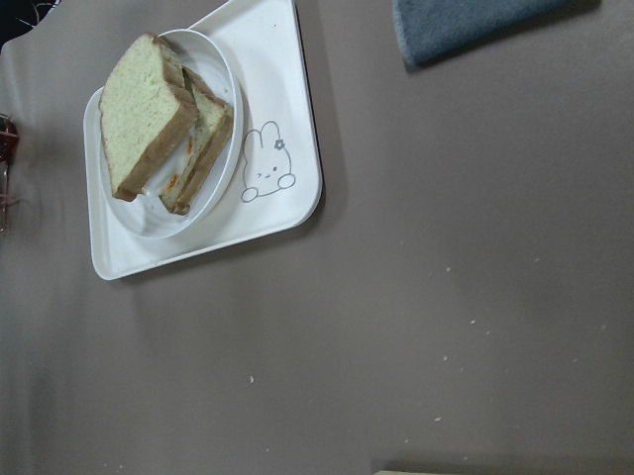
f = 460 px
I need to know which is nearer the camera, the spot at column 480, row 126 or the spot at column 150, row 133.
spot at column 480, row 126
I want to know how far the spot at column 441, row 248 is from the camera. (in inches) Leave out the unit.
12.1
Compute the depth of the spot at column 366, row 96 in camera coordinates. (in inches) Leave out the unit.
13.7
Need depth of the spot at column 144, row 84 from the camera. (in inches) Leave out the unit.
16.5
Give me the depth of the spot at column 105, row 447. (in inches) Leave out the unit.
19.7
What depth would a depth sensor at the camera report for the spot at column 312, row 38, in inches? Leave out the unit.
15.0
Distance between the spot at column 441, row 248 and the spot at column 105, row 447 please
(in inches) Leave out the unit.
17.0
